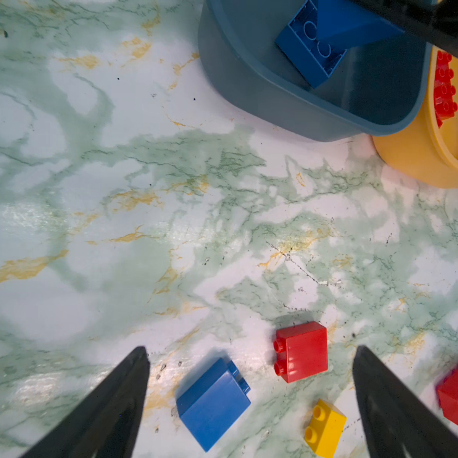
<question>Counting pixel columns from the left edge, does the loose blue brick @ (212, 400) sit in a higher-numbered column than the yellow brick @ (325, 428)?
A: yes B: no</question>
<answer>B</answer>
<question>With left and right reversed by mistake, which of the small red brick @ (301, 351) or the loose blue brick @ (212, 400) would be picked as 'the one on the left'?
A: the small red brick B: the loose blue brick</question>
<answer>A</answer>
